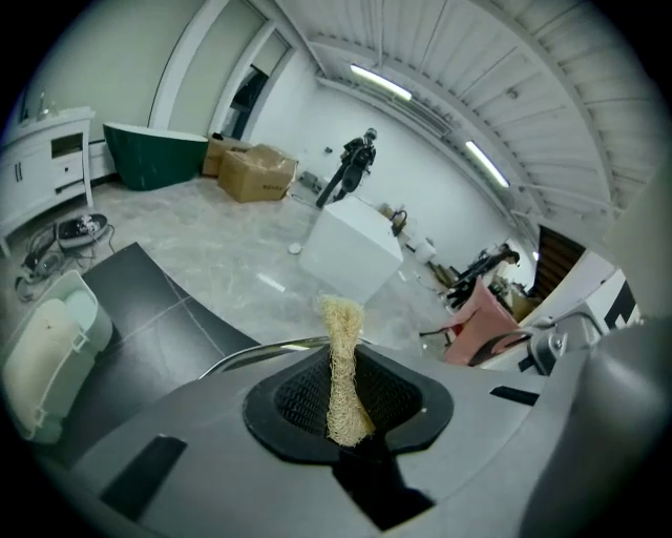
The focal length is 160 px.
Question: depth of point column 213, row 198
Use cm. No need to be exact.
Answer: 145 cm

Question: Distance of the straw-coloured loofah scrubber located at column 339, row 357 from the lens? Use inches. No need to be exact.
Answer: 4 in

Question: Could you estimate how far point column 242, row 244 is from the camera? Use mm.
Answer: 1241 mm

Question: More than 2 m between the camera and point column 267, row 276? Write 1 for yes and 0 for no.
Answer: 0

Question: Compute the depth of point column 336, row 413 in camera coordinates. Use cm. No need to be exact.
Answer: 9 cm

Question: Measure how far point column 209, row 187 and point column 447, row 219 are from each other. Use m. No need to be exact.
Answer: 5.06 m

